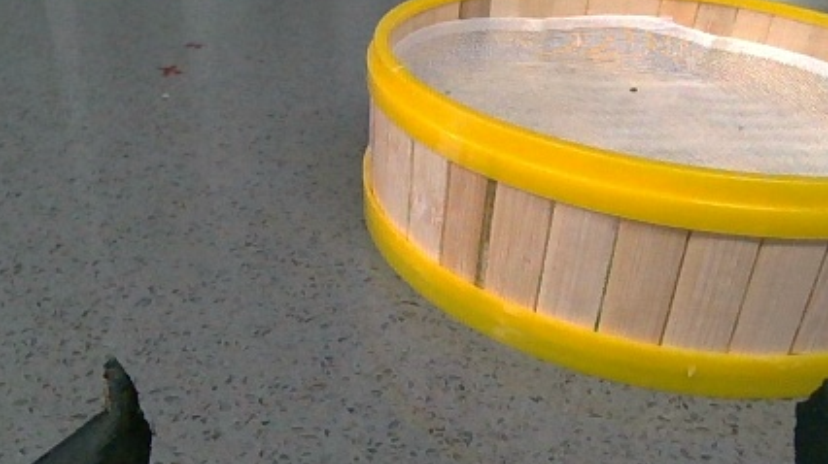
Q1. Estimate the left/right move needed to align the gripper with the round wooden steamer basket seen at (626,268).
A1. 5.2 centimeters right.

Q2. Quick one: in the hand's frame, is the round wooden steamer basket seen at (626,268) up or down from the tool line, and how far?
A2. 3.5 centimeters down.

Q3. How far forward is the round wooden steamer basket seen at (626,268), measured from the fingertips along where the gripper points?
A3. 9.9 centimeters.

